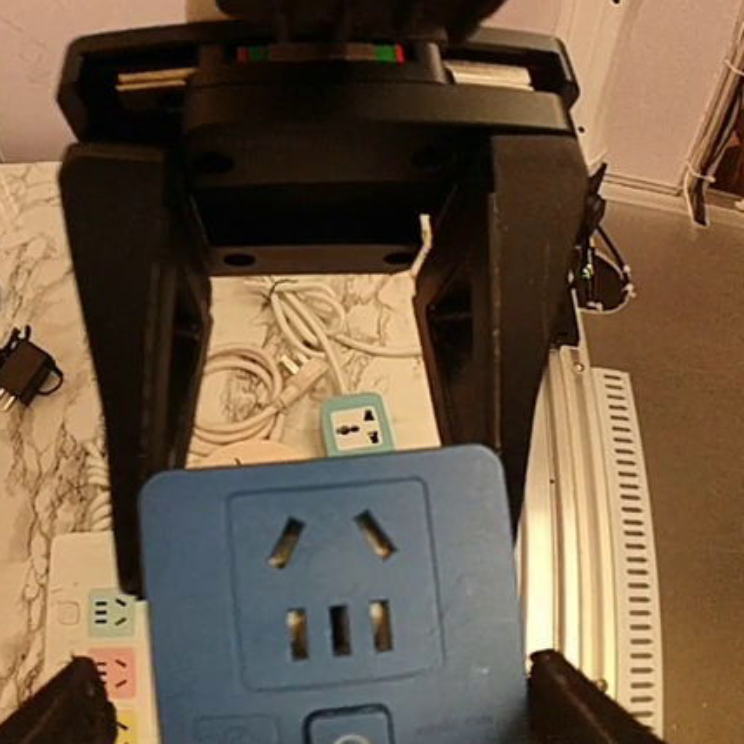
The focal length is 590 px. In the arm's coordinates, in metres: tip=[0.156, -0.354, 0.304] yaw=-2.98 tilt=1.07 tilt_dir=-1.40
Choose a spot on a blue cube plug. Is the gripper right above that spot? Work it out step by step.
Blue cube plug: at (336, 600)
Spot straight below the gripper: (315, 691)
Gap right in the picture ≈ 0.004 m
Gap up in the picture ≈ 0.012 m
Picture right, in the arm's axes = (cos(yaw), sin(yaw)) = (cos(-2.98), sin(-2.98)) = (-0.987, -0.161)
Picture up, in the arm's axes = (-sin(yaw), cos(yaw)) = (0.161, -0.987)
Move = gap right · picture right + gap up · picture up = 0.004 · (-0.987, -0.161) + 0.012 · (0.161, -0.987) = (-0.002, -0.012) m
New position = tip + move = (0.156, -0.354) + (-0.002, -0.012) = (0.154, -0.366) m
Distance to move = √((-0.002)² + (-0.012)²) = 0.012 m
Lined up (within 0.02 m)? 0.012 < 0.02, so yes
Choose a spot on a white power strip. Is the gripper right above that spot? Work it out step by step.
White power strip: at (96, 621)
Spot straight below the gripper: (315, 691)
Gap right in the picture ≈ -0.153 m
Gap up in the picture ≈ 0.075 m
Picture right, in the arm's axes = (cos(yaw), sin(yaw)) = (cos(-2.98), sin(-2.98)) = (-0.987, -0.161)
Picture up, in the arm's axes = (-sin(yaw), cos(yaw)) = (0.161, -0.987)
Move = gap right · picture right + gap up · picture up = -0.153 · (-0.987, -0.161) + 0.075 · (0.161, -0.987) = (0.163, -0.049) m
New position = tip + move = (0.156, -0.354) + (0.163, -0.049) = (0.319, -0.403) m
Distance to move = √(0.163² + (-0.049)²) = 0.170 m
Lined up (within 0.02 m)? 0.170 ≥ 0.02, so no
